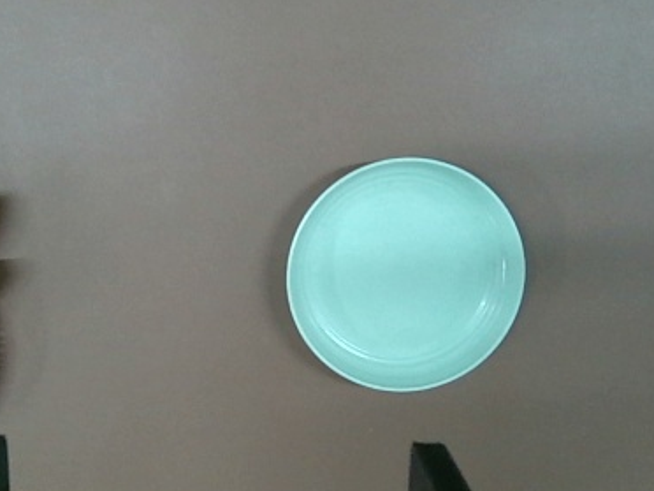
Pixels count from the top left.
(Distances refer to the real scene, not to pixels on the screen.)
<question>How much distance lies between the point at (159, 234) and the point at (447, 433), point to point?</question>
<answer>My estimate is 31.4 centimetres.</answer>
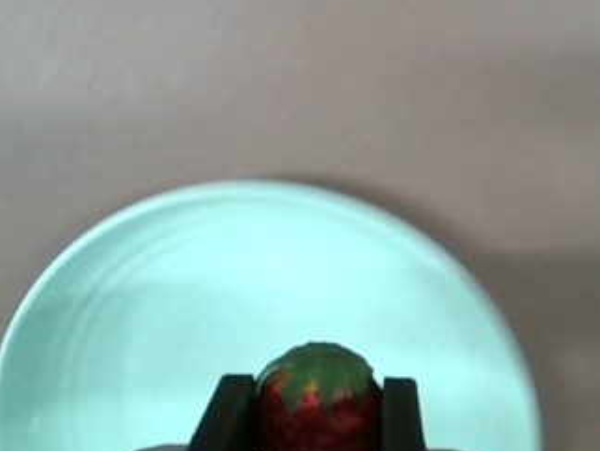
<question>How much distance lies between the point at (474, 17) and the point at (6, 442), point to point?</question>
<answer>My estimate is 23.1 centimetres.</answer>
